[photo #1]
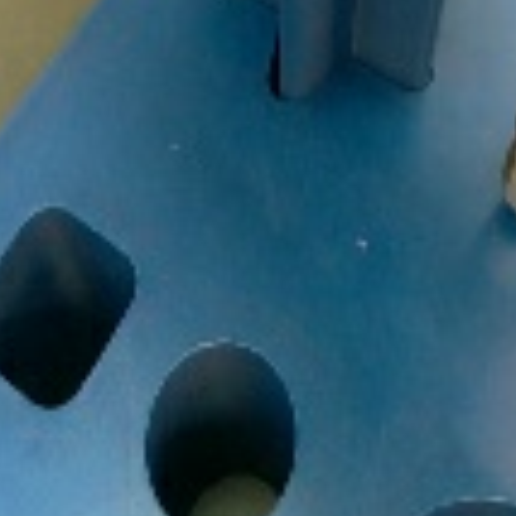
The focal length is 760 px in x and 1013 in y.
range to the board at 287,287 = 0.126 metres
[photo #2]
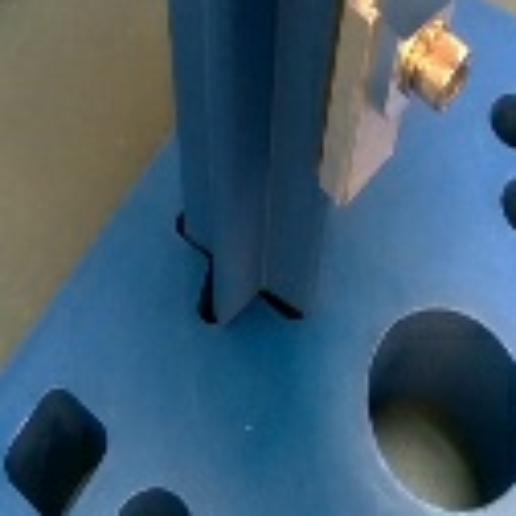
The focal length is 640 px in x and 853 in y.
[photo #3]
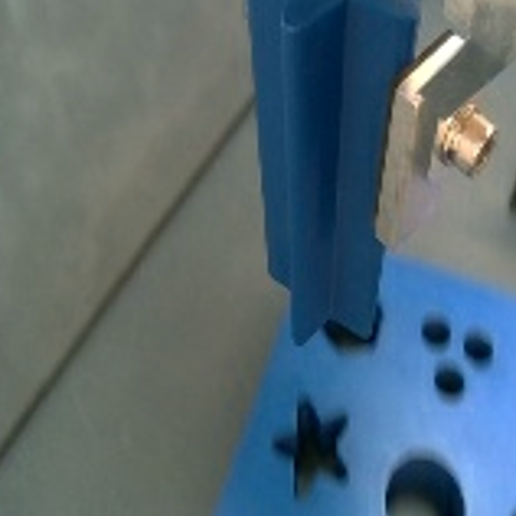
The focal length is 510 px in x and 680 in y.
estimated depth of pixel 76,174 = 0.408 metres
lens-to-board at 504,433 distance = 0.280 metres
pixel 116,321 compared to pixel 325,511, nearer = pixel 325,511
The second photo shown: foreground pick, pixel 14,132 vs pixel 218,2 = pixel 218,2
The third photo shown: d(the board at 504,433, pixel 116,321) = 0.286 metres
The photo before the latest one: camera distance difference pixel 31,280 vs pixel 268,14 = 0.126 metres
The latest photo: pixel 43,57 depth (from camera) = 0.401 metres
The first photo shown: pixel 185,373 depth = 0.124 metres
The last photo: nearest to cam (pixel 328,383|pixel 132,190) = pixel 328,383
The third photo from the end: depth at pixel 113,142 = 0.137 metres
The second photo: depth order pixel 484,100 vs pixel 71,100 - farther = pixel 71,100
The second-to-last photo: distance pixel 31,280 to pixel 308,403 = 0.129 metres
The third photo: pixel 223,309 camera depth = 0.404 metres
